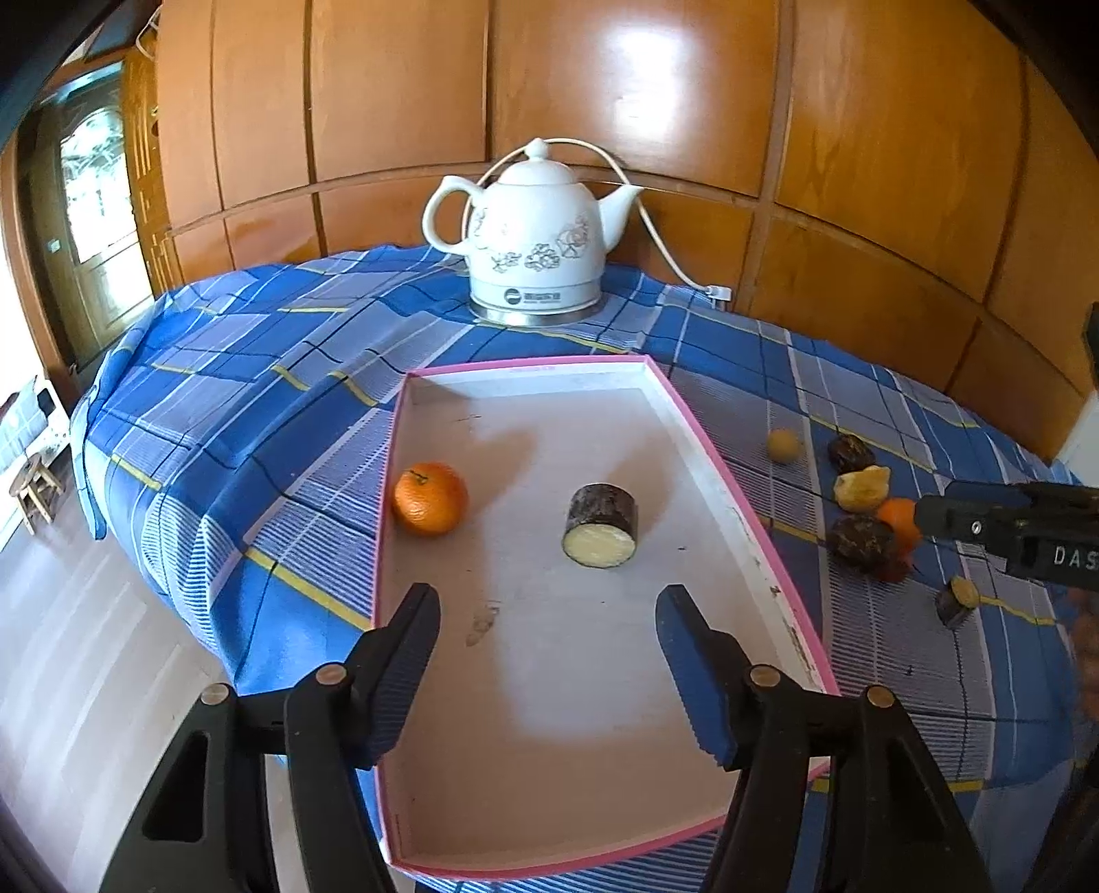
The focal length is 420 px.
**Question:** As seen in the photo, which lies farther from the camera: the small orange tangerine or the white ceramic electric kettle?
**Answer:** white ceramic electric kettle

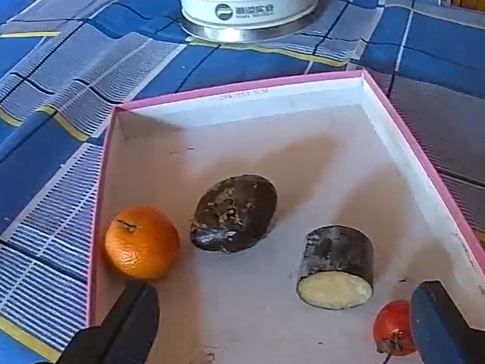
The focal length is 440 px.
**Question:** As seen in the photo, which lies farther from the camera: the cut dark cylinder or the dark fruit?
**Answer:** dark fruit

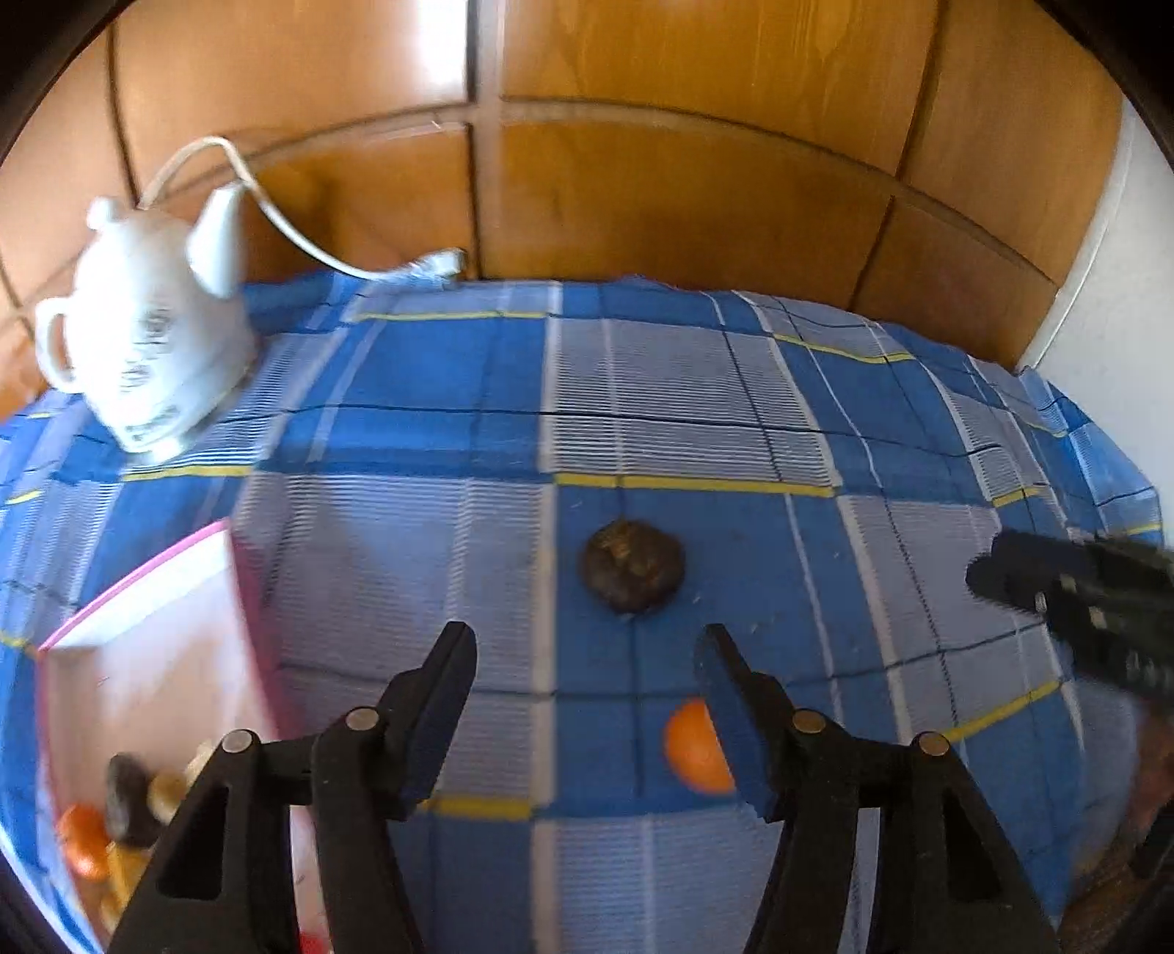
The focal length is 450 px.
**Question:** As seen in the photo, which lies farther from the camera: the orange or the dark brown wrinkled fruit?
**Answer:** dark brown wrinkled fruit

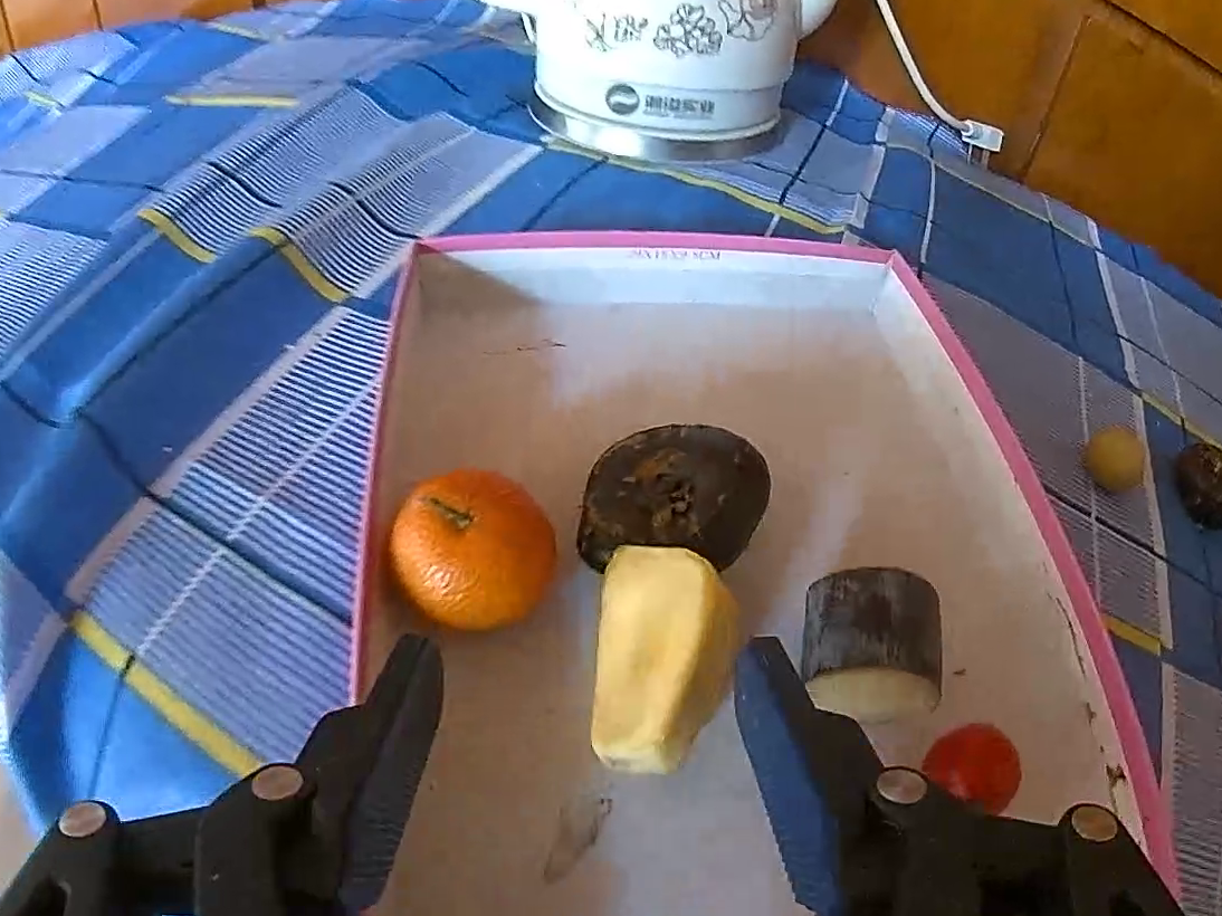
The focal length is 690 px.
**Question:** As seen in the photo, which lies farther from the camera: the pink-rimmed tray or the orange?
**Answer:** pink-rimmed tray

